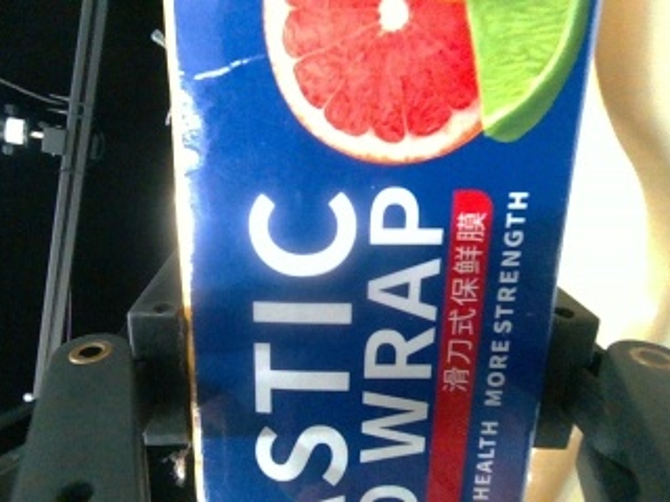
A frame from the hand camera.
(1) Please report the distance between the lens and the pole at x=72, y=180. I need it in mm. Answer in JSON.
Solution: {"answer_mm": 763}
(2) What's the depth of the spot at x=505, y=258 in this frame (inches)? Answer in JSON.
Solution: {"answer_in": 2.7}
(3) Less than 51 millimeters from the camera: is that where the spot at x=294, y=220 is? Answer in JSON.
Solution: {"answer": false}
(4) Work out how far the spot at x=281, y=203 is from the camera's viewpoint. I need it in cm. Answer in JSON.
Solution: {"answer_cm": 6.5}
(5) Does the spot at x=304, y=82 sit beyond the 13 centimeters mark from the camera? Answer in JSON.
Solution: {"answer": false}
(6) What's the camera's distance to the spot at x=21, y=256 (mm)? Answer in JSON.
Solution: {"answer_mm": 768}
